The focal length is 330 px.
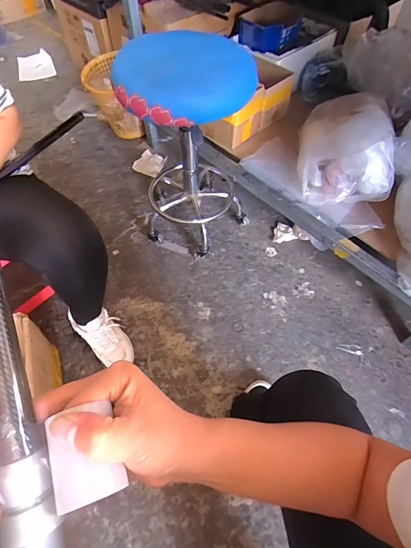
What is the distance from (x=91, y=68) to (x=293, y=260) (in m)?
1.065

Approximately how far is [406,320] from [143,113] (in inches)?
37.27

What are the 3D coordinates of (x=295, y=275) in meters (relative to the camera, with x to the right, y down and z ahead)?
(0.297, 0.005, 1.086)

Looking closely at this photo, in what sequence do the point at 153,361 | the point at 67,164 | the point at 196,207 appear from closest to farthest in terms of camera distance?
the point at 153,361 < the point at 196,207 < the point at 67,164

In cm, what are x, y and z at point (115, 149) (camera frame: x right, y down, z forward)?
(-37.8, -52.4, 138.7)

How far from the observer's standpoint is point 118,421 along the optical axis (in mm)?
188

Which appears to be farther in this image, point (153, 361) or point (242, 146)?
point (242, 146)

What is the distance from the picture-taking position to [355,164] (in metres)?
0.890

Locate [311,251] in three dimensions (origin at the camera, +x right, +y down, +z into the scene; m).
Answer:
(0.358, -0.076, 1.111)

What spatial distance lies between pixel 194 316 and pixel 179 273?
0.532 feet

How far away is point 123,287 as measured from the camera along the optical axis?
104.1cm

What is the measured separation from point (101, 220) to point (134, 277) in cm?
28.3

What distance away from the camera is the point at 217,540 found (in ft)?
2.344

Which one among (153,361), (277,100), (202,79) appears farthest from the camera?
(277,100)

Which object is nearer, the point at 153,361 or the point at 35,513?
the point at 35,513

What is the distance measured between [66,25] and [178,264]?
1321 mm

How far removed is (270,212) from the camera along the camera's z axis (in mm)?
1190

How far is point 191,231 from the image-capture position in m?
1.149

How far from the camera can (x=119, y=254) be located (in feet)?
3.620

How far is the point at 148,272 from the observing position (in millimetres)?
1067

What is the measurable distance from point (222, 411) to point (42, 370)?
1.473 ft

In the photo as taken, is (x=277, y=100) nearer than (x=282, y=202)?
No

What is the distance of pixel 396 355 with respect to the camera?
3.115ft
